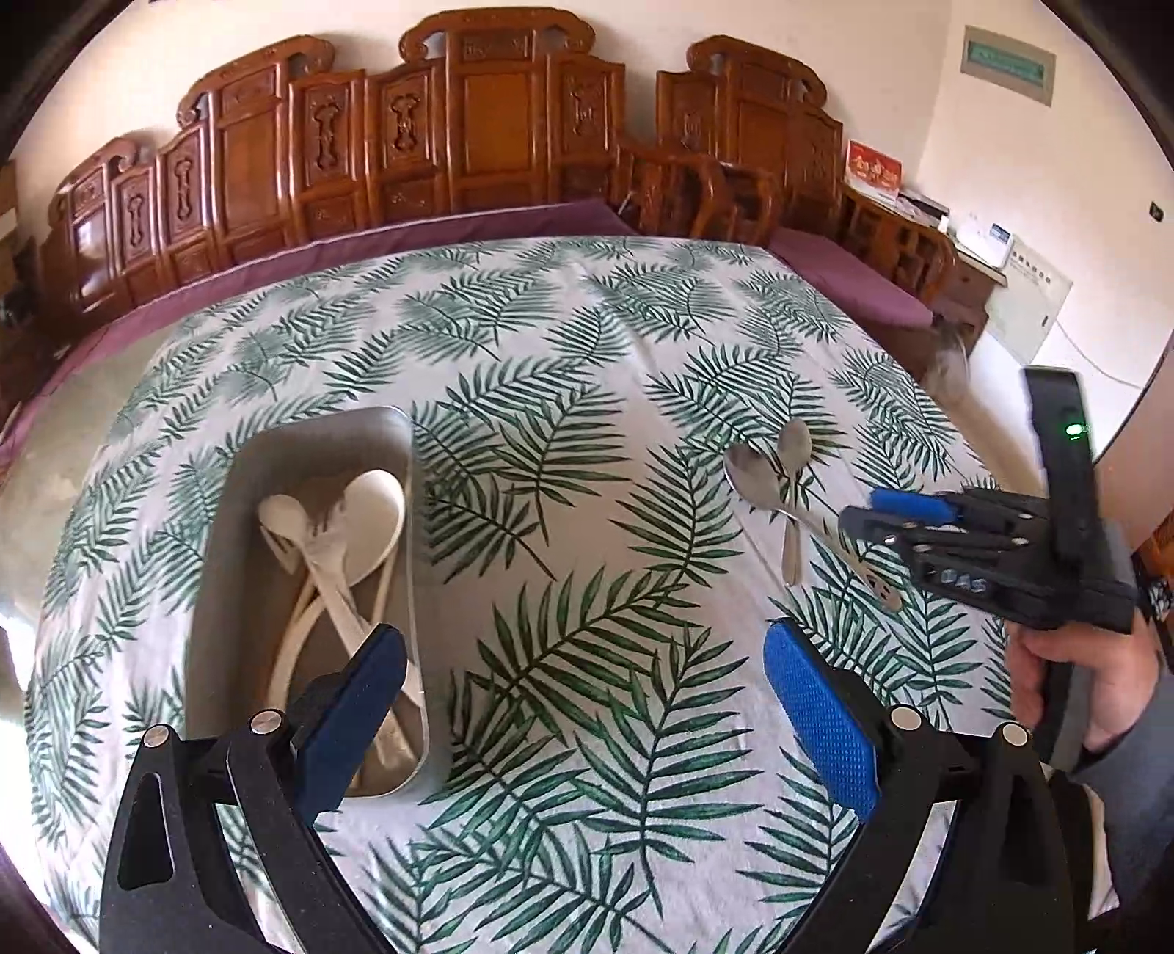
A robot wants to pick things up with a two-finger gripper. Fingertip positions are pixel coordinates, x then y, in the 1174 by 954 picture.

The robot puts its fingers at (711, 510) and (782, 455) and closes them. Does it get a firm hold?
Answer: Yes

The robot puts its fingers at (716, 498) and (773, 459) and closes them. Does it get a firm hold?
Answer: Yes

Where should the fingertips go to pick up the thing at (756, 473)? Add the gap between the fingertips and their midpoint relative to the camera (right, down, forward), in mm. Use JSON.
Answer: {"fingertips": [[705, 504], [776, 451]], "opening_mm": 87, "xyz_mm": [108, -17, 297]}

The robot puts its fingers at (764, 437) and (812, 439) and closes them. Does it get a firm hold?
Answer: Yes

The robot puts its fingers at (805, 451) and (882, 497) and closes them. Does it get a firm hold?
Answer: No

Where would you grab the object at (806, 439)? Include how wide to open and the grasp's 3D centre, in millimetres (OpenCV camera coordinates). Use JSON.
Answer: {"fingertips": [[766, 429], [821, 462]], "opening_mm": 51, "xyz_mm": [161, -42, 322]}

